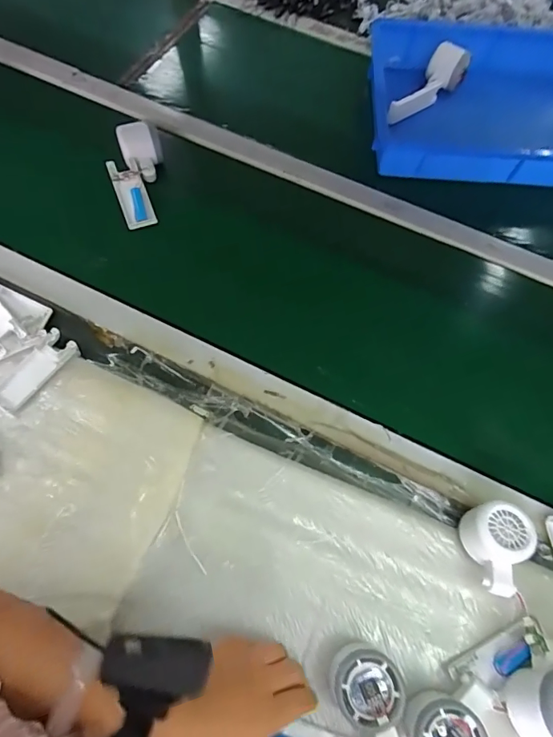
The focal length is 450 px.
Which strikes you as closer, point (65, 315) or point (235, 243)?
point (65, 315)

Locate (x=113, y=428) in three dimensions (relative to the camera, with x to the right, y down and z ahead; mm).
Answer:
(-180, 66, 494)

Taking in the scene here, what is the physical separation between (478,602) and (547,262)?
473 mm

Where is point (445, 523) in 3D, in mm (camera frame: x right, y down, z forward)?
(182, 167, 484)

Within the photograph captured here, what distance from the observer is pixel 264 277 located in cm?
74.2

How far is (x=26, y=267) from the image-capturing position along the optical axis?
58.5cm

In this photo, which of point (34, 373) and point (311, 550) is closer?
point (311, 550)

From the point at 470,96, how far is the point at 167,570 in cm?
88.3

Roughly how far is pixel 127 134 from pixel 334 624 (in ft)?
2.21

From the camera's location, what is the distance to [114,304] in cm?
57.0

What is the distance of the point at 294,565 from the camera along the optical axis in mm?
460

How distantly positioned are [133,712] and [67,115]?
82.9 centimetres

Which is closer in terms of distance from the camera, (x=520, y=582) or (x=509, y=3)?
(x=520, y=582)

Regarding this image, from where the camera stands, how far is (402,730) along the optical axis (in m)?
0.39

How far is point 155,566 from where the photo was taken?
0.45 m

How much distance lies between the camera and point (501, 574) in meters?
0.42

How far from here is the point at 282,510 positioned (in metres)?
0.48

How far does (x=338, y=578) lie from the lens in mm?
458

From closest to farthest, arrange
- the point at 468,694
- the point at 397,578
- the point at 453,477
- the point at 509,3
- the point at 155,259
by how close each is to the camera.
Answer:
1. the point at 468,694
2. the point at 397,578
3. the point at 453,477
4. the point at 155,259
5. the point at 509,3

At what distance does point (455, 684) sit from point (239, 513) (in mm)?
251

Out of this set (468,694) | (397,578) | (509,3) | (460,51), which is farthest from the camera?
(509,3)

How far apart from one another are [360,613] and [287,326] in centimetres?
49.0

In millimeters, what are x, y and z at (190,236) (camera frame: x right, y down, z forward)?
(-124, -190, 646)
